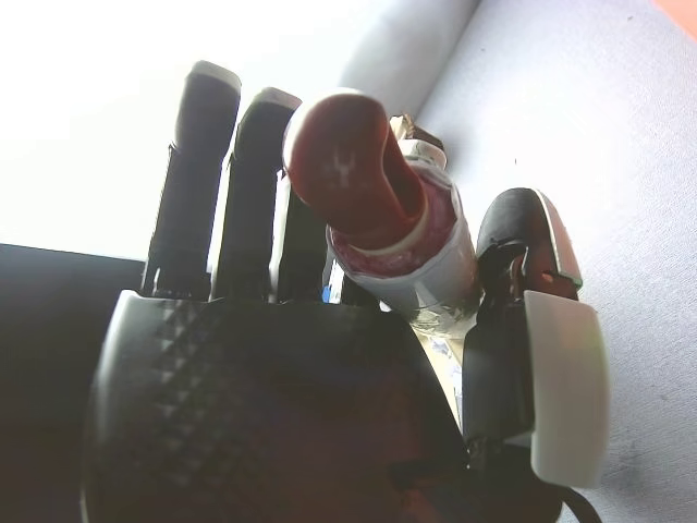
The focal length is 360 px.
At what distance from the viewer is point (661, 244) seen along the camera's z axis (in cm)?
21.7

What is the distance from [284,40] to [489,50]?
0.237 meters

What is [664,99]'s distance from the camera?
22.0 centimetres

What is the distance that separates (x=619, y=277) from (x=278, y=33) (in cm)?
43.9

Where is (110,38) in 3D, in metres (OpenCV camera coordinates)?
(-0.282, -0.278, 0.395)

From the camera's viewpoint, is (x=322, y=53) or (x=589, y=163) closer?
(x=589, y=163)

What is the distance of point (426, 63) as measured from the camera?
0.454 m

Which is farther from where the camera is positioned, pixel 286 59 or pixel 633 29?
pixel 286 59

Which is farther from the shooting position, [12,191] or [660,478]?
[12,191]

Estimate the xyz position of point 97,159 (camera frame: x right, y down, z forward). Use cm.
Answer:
(-34.9, -16.7, 47.2)

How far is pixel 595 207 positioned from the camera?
0.258 metres

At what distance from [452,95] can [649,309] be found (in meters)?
0.323

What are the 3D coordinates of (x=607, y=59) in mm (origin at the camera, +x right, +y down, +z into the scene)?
(180, -165, 257)

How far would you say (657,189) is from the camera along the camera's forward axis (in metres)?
0.221

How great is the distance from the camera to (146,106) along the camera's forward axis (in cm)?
44.6

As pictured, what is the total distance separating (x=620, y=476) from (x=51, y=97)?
0.667m

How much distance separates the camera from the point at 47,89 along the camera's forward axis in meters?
0.411

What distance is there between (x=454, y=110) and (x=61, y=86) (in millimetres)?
463

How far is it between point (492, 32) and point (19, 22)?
50.3 centimetres

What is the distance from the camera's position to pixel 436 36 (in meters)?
0.432

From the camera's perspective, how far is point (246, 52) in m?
0.431
